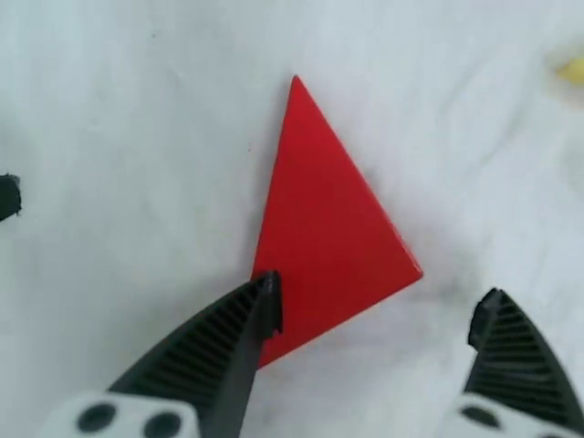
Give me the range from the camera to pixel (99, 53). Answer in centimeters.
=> around 13.6 cm
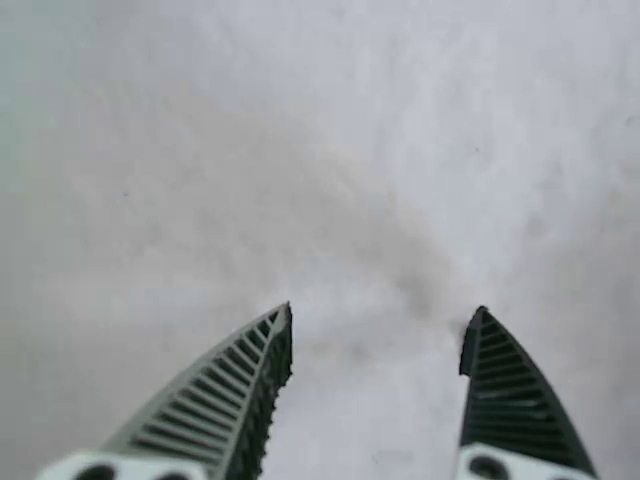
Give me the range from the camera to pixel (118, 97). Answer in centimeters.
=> around 12.5 cm
